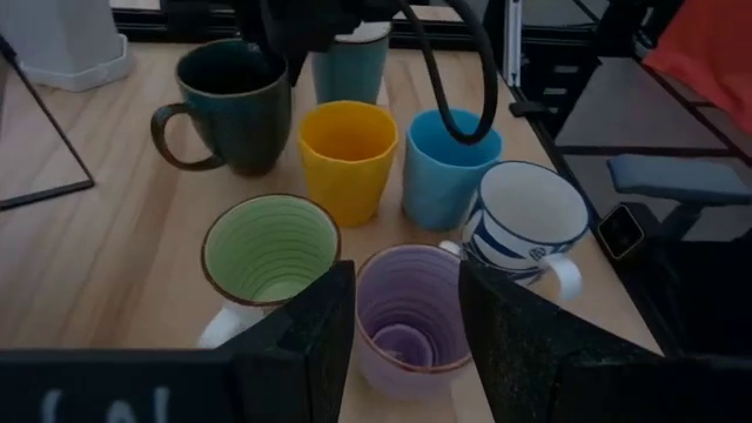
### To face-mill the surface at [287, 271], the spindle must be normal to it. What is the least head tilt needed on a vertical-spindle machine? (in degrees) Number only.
74

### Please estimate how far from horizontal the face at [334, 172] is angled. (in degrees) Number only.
84

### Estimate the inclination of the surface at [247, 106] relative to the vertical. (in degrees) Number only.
3

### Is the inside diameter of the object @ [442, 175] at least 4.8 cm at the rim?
yes

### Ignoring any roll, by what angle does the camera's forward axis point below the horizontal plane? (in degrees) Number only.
49

